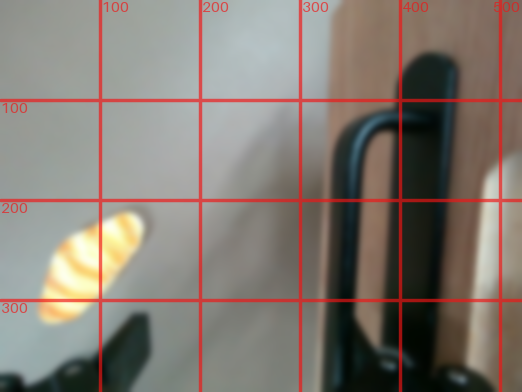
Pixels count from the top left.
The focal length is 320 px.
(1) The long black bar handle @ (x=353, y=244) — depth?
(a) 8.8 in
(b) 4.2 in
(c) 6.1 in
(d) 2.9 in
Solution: (b) 4.2 in
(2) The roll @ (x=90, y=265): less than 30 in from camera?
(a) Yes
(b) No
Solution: (a) Yes
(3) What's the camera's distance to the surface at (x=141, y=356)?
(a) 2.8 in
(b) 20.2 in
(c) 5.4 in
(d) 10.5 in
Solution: (c) 5.4 in
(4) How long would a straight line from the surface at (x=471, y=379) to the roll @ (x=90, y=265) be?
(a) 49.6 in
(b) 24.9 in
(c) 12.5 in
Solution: (c) 12.5 in
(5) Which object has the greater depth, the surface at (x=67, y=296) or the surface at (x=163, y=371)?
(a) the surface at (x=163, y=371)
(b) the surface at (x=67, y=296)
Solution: (a) the surface at (x=163, y=371)
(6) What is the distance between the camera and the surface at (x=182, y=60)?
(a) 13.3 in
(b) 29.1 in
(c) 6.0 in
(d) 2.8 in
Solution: (a) 13.3 in
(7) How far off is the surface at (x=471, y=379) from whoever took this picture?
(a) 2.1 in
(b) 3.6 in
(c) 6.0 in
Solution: (b) 3.6 in
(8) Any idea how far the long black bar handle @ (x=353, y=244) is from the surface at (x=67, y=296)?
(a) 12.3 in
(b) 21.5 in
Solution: (a) 12.3 in
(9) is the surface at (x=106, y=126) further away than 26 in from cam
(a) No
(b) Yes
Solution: (a) No
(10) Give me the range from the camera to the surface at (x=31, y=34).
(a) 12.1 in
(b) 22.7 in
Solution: (a) 12.1 in
